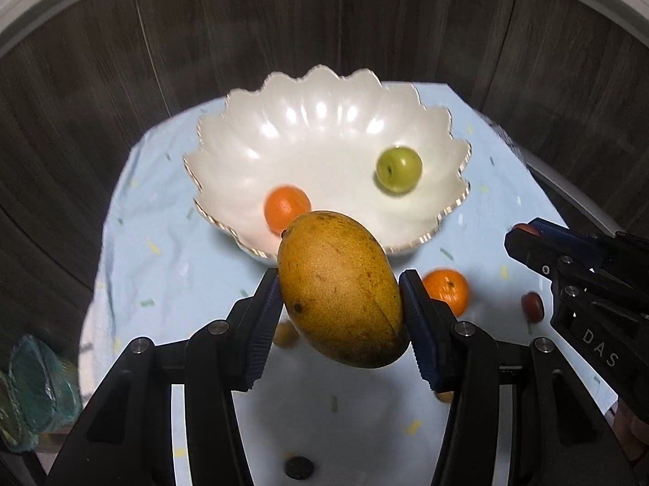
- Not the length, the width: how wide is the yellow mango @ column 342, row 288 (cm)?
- 4.5 cm
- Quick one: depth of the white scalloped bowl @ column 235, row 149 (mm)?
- 305 mm
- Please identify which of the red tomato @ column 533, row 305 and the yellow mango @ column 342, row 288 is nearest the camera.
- the yellow mango
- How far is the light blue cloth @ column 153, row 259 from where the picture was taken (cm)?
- 23.5 cm
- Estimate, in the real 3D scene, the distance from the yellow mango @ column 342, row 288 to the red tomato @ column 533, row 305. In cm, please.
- 22.1 cm
